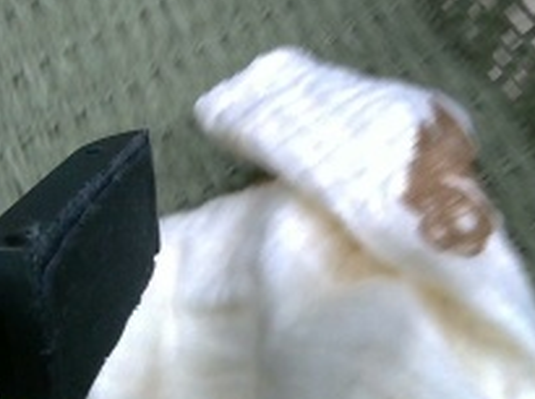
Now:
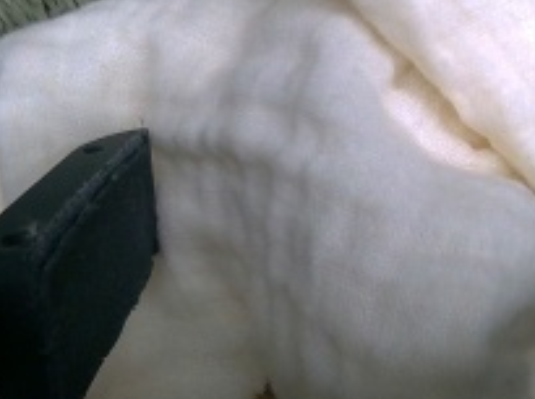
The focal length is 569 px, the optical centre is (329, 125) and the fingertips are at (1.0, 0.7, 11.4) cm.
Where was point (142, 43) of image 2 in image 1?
[181, 244]
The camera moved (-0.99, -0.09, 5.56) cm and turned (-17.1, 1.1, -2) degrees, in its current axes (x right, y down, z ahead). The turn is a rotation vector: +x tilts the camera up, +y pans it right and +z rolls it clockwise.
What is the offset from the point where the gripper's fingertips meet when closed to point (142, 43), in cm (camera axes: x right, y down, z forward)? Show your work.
Same point in image 1: (181, 244)
Lens distortion: small
Without the rotation = (181, 244) rotated by (17.1, -1.1, 2) degrees = (171, 67)
Shift in x = 171 - 142 = 29 px
Pixels from centre = 171 - 329 = -158 px
Depth = (focal length * move right - pixels from centre * move ahead) / shift = (569 * (-0.99) - (-158) * 5.56) / 29 = (-563.31 - (-878.48)) / 29 = 315.17 / 29 = 10.9 cm
Right of the camera = (x - centre x) * depth / focal length = (142 - 329) * 10.9 / 569 = -3.6 cm
Down from the camera = (y - centre y) * depth / focal length = (43 - 125) * 10.9 / 569 = -1.6 cm
From the fingertips = (right, down, depth) - fingertips = (-3.6, -1.6, 10.9) - (1.0, 0.7, 11.4) = (-4.6, -2.3, -0.5) cm
Would closing now pinch that exact spot? no
